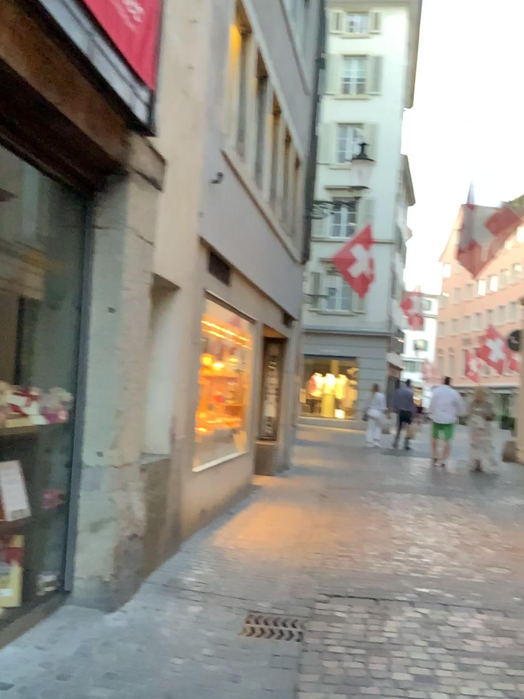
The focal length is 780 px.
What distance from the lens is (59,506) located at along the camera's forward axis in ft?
14.3

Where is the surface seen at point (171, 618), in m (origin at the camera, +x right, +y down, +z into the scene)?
(-0.52, 1.55, 4.43)

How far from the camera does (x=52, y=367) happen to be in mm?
4584

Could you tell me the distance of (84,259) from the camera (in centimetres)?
460

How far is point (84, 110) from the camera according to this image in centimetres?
367

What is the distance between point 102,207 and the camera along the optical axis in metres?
4.59

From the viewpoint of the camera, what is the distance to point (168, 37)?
4625 mm

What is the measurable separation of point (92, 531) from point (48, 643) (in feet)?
2.75

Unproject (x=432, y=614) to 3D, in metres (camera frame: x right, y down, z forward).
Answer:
(1.08, 1.68, 4.89)

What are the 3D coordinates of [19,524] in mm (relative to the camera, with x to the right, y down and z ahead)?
(-1298, 933, 4101)

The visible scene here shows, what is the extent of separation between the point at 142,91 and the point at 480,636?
357 cm

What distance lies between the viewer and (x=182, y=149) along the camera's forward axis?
4.99 meters

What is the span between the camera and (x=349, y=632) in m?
4.47

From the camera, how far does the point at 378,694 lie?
139 inches
